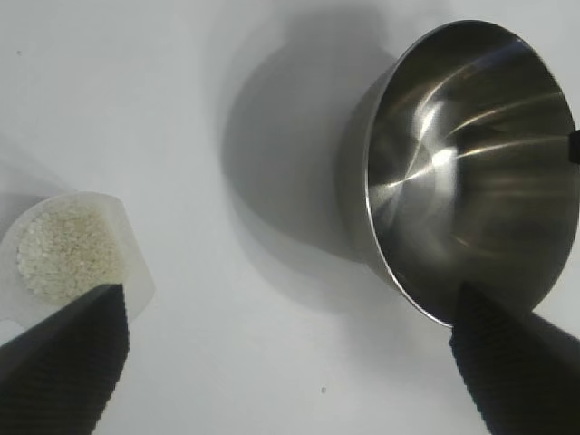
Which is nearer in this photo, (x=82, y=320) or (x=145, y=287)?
(x=82, y=320)

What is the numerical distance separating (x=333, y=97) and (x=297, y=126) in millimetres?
39

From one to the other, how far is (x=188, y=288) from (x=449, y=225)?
20.4cm

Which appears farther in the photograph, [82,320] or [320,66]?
[320,66]

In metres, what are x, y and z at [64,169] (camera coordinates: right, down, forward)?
(-0.142, -0.022, 0.291)

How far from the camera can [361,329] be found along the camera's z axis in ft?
1.23

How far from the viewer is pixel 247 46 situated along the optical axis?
13.17 inches

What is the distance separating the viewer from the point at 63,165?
290 millimetres

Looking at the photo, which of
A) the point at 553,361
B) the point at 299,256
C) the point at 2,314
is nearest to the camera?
the point at 553,361

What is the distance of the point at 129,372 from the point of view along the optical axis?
30.0 cm

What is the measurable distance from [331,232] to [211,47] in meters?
0.16

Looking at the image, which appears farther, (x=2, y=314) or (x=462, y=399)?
(x=462, y=399)

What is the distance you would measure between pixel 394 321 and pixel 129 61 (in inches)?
11.05

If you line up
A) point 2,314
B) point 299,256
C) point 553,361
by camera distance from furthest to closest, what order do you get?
point 299,256 → point 2,314 → point 553,361

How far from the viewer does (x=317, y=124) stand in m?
0.35

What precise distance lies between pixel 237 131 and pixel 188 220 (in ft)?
0.23

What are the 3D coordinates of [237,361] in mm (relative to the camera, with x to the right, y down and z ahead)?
(-41, 111, 334)

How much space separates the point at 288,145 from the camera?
1.130 ft

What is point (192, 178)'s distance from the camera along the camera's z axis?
1.040ft

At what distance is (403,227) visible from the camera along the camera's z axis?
365 millimetres

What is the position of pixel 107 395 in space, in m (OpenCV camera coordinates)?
(-0.045, 0.045, 0.113)

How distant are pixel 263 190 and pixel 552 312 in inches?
12.53

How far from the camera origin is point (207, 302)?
322mm
